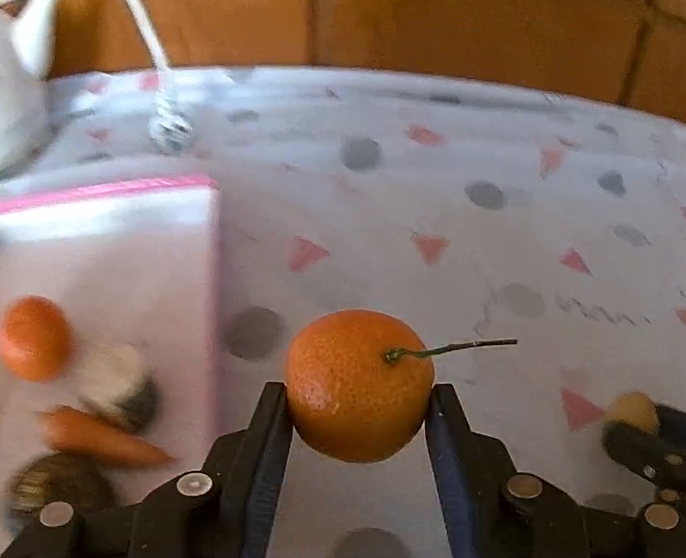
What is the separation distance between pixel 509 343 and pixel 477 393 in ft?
0.13

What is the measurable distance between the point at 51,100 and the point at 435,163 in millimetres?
401

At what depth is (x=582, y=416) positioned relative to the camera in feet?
0.65

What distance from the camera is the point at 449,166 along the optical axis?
348 mm

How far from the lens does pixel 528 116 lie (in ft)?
1.46

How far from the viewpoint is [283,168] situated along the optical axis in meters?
0.33

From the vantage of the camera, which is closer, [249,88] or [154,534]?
[154,534]

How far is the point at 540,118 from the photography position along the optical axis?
448mm

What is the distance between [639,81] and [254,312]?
1.774 feet

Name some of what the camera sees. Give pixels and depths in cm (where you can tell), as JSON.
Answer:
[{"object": "pink tray", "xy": [209, 275]}, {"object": "stemmed tangerine", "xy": [359, 396], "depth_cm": 10.4}]

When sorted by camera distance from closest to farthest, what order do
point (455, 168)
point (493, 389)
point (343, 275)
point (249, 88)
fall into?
point (493, 389) → point (343, 275) → point (455, 168) → point (249, 88)

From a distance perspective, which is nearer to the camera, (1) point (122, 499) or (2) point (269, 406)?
(2) point (269, 406)

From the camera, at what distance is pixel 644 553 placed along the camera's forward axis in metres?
0.06

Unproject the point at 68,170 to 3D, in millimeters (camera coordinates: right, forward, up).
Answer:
(-210, 305, 81)

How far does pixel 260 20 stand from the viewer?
1.360 ft

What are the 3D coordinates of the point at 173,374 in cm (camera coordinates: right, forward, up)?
(-7.7, 19.8, -4.3)

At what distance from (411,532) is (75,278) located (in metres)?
0.22

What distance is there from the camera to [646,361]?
0.23m
